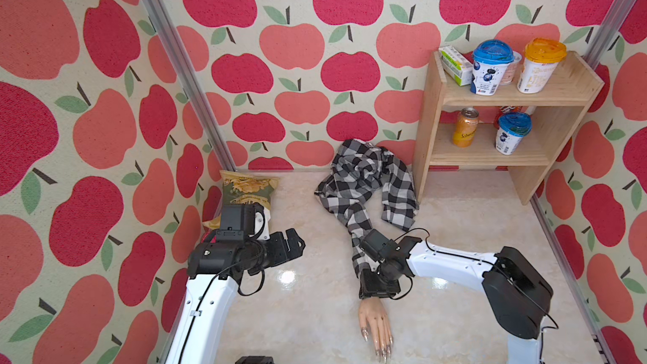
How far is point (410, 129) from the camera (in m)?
1.13
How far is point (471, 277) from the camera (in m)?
0.54
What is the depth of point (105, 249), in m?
0.66
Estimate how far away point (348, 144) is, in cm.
115.8
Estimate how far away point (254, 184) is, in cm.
108.8
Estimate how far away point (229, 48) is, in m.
0.91
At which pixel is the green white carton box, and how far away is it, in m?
(457, 66), 0.834 m
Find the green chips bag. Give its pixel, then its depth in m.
(238, 188), 1.068 m
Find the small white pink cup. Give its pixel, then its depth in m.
(507, 76), 0.834 m
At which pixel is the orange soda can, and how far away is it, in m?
(465, 129), 0.942 m
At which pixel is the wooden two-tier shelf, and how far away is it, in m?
(506, 127), 0.918 m
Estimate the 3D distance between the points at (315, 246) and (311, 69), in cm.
56.3
